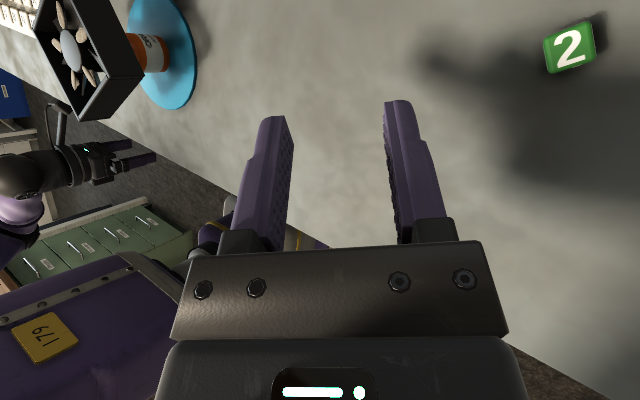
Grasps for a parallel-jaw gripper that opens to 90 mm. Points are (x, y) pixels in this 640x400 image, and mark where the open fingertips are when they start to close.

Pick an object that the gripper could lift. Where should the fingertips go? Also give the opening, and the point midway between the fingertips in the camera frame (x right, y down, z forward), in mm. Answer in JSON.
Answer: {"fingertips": [[516, 68], [628, 27]], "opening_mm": 39, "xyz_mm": [110, -67, 138]}

